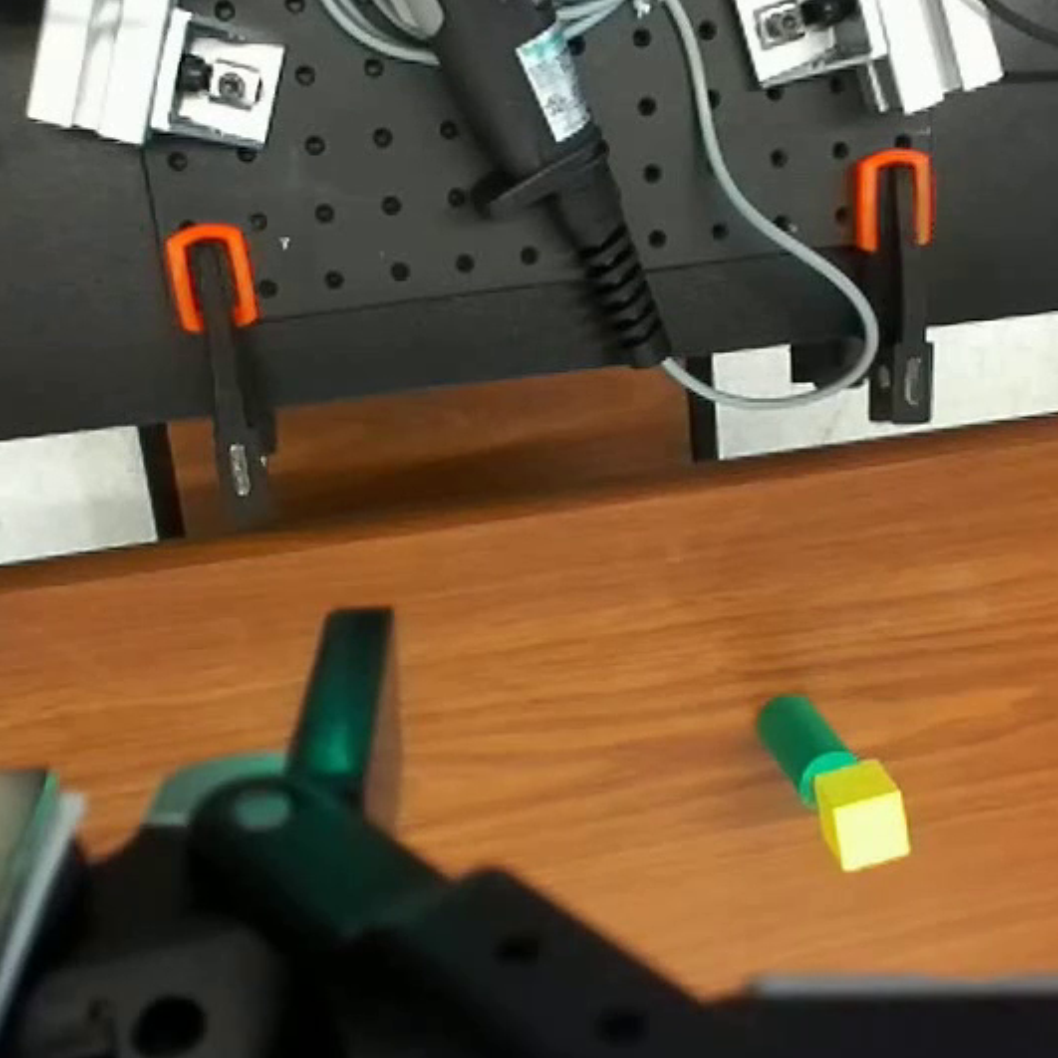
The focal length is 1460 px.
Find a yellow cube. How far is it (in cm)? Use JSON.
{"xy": [859, 801], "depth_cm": 61.1}
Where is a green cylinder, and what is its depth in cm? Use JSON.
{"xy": [797, 736], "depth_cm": 65.9}
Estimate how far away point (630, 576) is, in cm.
65.4
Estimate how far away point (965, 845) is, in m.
0.724
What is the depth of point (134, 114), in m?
0.541
